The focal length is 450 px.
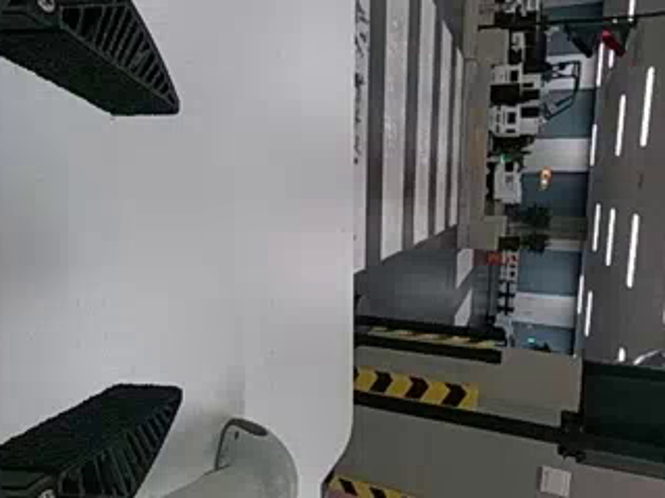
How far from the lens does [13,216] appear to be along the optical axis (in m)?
0.225

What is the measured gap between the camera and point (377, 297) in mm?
3195

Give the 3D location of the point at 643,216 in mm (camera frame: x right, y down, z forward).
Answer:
(4878, -507, 6848)

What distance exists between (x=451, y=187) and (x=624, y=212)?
4.607 m

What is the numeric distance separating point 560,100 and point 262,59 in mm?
13921

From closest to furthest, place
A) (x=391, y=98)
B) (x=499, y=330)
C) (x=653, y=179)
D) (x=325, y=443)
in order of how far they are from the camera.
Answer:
(x=325, y=443) < (x=499, y=330) < (x=391, y=98) < (x=653, y=179)

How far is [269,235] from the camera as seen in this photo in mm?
434

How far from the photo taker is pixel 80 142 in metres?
0.253

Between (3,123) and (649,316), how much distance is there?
7581 mm

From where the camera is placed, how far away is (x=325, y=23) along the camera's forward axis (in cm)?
50.7

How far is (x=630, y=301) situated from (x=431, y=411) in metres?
7.405

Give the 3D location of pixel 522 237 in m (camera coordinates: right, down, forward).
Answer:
(5.926, -0.357, 13.813)

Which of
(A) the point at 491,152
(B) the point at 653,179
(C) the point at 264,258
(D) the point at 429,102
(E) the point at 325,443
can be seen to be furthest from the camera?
(A) the point at 491,152

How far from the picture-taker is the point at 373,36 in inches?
109.00

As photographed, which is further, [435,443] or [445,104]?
[445,104]

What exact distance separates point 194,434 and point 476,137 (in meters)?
7.191

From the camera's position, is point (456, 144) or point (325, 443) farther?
point (456, 144)

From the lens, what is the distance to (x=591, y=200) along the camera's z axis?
1216.7 cm

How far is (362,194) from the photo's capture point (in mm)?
2777

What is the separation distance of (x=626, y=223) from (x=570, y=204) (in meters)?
5.469

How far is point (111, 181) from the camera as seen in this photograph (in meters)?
0.273

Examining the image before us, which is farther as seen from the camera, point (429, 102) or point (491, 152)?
point (491, 152)

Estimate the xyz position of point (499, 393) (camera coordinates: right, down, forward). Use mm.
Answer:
(836, 722, 2218)
